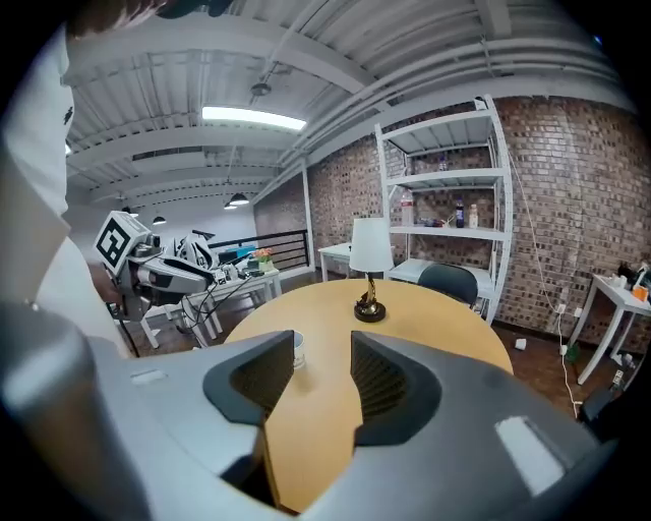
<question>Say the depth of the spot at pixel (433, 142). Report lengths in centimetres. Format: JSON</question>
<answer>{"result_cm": 111.0}</answer>
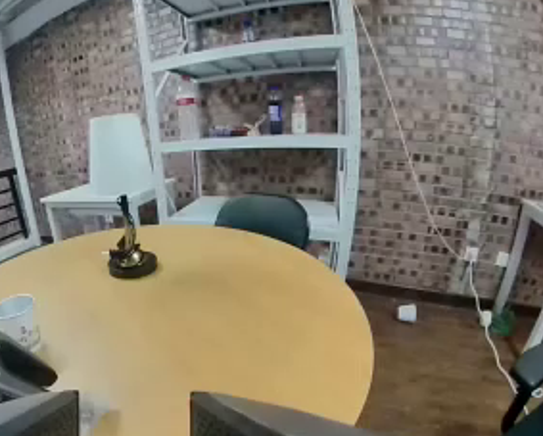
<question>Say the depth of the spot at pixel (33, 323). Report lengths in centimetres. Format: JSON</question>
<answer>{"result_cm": 33.3}</answer>
